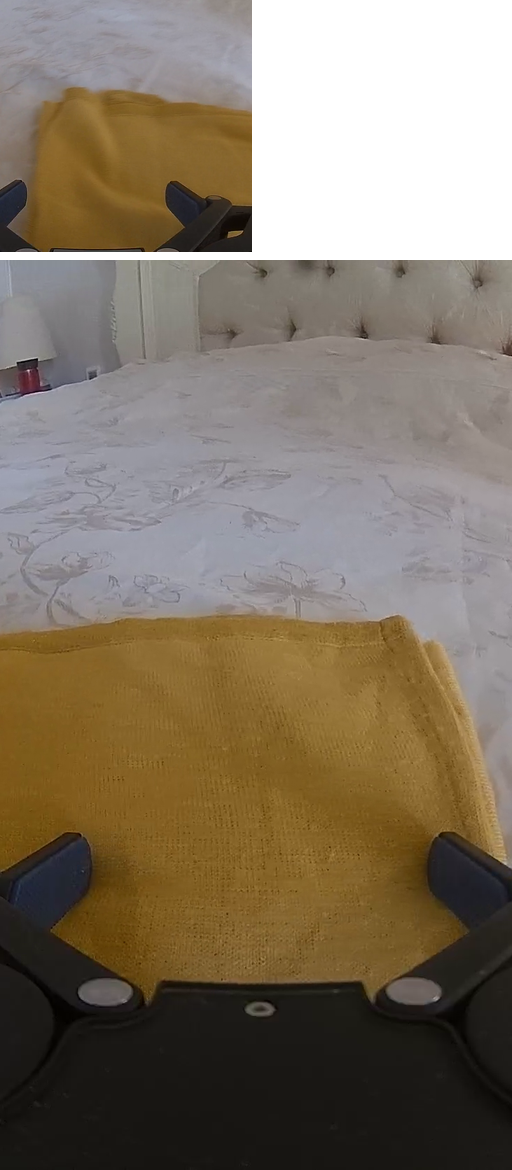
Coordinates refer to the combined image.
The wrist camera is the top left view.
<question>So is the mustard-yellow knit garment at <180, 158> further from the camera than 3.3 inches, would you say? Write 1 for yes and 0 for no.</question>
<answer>1</answer>
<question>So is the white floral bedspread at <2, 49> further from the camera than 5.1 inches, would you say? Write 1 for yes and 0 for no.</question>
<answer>1</answer>
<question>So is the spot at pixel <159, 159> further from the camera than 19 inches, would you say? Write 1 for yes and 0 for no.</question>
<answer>0</answer>
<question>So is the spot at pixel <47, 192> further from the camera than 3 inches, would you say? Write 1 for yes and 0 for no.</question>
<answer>1</answer>
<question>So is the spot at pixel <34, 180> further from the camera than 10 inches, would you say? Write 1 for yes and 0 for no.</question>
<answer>0</answer>
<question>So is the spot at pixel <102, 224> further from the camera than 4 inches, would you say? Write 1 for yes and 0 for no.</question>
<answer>1</answer>
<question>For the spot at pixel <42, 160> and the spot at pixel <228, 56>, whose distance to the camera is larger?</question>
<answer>the spot at pixel <228, 56></answer>
